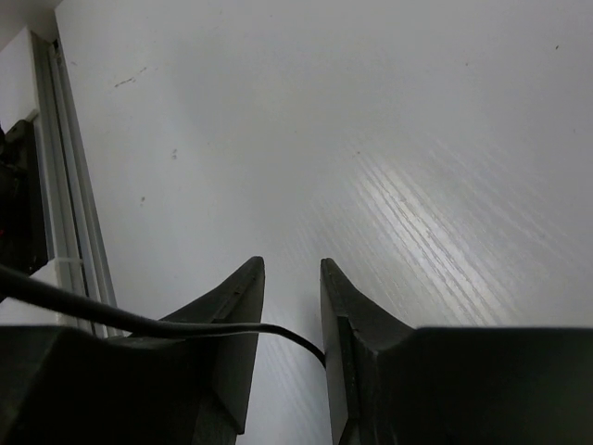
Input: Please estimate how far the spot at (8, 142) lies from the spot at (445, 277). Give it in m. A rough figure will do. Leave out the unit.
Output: 0.45
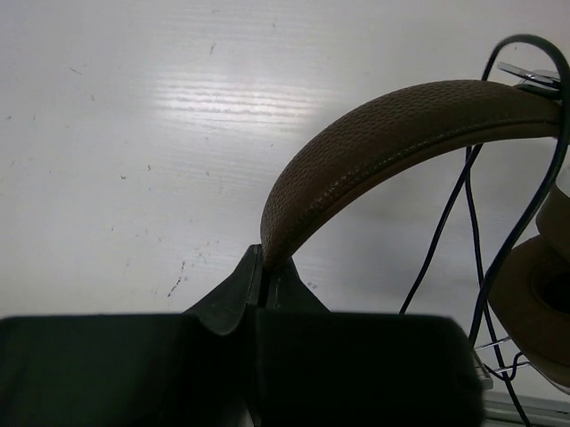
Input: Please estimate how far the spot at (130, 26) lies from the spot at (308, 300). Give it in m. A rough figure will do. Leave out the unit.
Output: 0.28
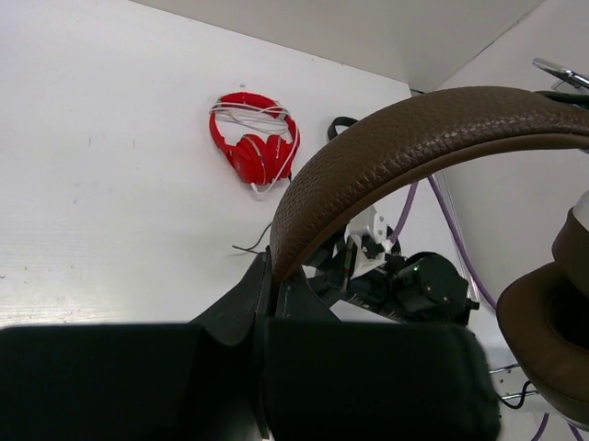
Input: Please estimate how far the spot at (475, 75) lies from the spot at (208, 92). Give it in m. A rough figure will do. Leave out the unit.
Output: 0.72
